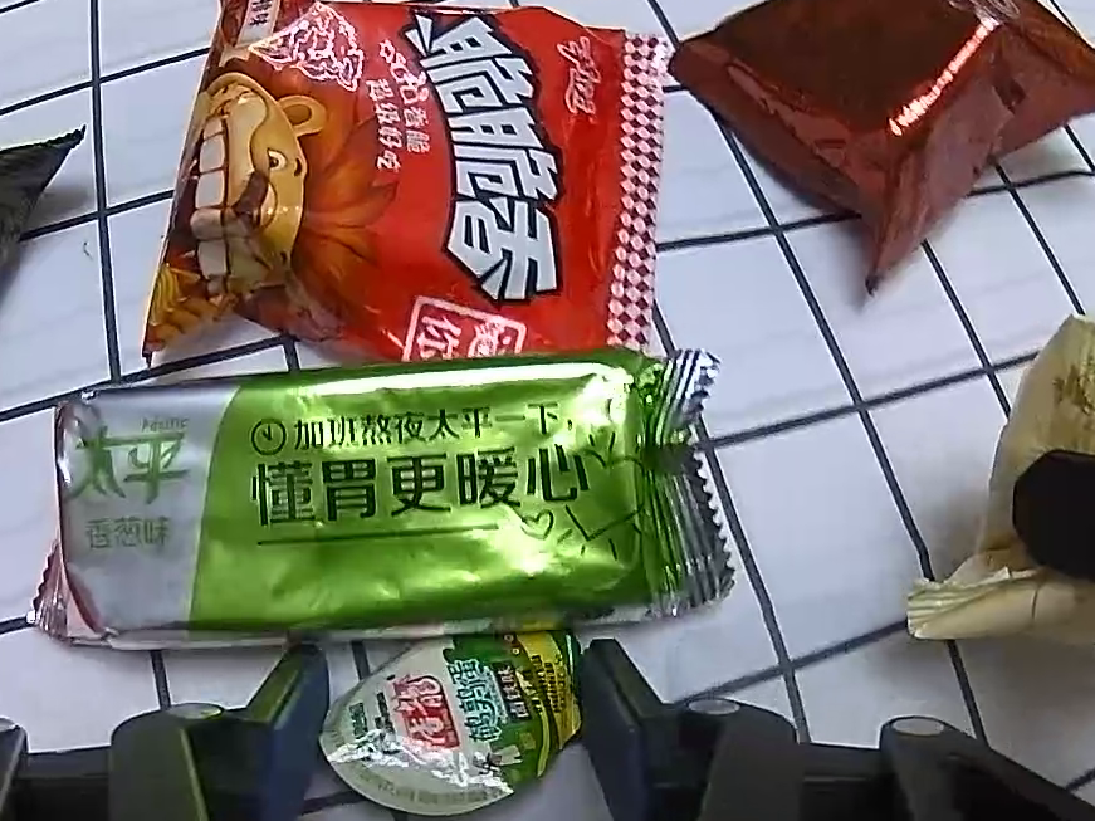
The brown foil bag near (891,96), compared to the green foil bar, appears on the right side in the image.
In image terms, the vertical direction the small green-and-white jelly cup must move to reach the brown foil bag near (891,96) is up.
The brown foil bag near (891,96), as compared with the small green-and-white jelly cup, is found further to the right in the image.
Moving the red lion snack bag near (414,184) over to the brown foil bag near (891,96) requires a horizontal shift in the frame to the right.
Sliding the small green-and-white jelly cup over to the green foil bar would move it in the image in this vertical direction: up.
